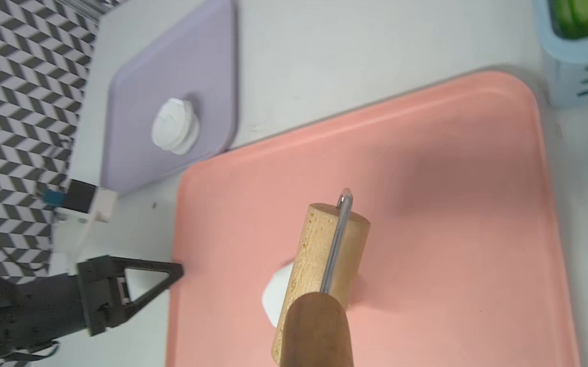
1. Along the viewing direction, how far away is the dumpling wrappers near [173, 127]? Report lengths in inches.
Around 16.8 in.
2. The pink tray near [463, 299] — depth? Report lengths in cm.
Estimated at 21.8 cm.
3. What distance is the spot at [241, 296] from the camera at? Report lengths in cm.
Estimated at 32.6 cm.
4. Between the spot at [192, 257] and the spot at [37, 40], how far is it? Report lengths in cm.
approx 59.7 cm
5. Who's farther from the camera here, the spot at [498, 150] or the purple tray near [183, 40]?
Probably the purple tray near [183, 40].
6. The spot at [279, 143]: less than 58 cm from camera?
yep
